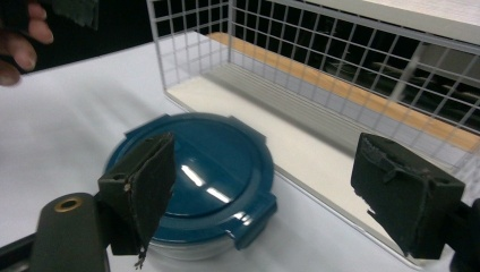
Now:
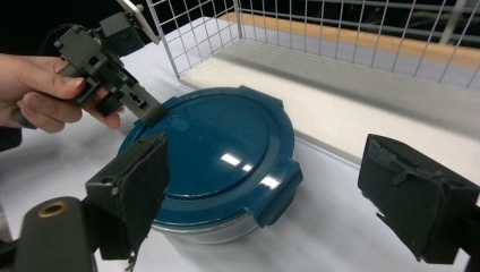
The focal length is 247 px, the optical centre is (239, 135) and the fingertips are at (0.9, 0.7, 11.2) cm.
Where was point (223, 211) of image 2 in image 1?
[203, 233]
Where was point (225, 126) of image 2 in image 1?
[214, 153]
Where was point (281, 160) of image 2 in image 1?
[260, 192]
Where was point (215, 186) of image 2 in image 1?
[199, 208]
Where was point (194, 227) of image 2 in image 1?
[172, 243]
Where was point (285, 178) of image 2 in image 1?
[263, 208]
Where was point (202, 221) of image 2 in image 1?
[181, 239]
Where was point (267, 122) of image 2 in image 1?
[251, 156]
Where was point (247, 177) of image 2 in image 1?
[230, 205]
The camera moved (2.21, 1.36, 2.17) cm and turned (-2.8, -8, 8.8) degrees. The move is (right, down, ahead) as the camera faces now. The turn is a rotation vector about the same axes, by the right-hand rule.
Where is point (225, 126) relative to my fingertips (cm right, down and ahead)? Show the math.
Match in image 1: (214, 153)
Lens distortion: small
Corrected for the turn = (214, 153) rotated by (2.8, 8, -8.8) degrees = (251, 142)
Parallax in x = 251 - 225 = 26 px
Pixels from centre = 251 - 239 = 12 px
Depth = (focal length * move right - pixels from centre * move ahead) / parallax = (247 * 2.21 - 12 * 2.17) / 26 = (545.87 - 26.04) / 26 = 519.83 / 26 = 20.0 cm
Right of the camera = (x - centre x) * depth / focal length = (225 - 239) * 20.0 / 247 = -1.1 cm
Down from the camera = (y - centre y) * depth / focal length = (126 - 135) * 20.0 / 247 = -0.7 cm
From the fingertips = (right, down, depth) - fingertips = (-1.1, -0.7, 20.0) - (0.9, 0.7, 11.2) = (-2.0, -1.4, 8.8) cm
Would the fingertips close on that exact spot? no
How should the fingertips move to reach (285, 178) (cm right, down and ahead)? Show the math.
Match in image 1: (263, 208)
Lens distortion: small
Corrected for the turn = (263, 208) rotated by (2.8, 8, -8.8) degrees = (308, 190)
Parallax in x = 308 - 285 = 23 px
Pixels from centre = 308 - 239 = 69 px
Depth = (focal length * move right - pixels from centre * move ahead) / parallax = (247 * 2.21 - 69 * 2.17) / 23 = (545.87 - 149.73) / 23 = 396.14 / 23 = 17.2 cm
Right of the camera = (x - centre x) * depth / focal length = (285 - 239) * 17.2 / 247 = 3.2 cm
Down from the camera = (y - centre y) * depth / focal length = (178 - 135) * 17.2 / 247 = 3.0 cm
From the fingertips = (right, down, depth) - fingertips = (3.2, 3.0, 17.2) - (0.9, 0.7, 11.2) = (2.3, 2.3, 6.0) cm
Would the fingertips close on that exact spot? no
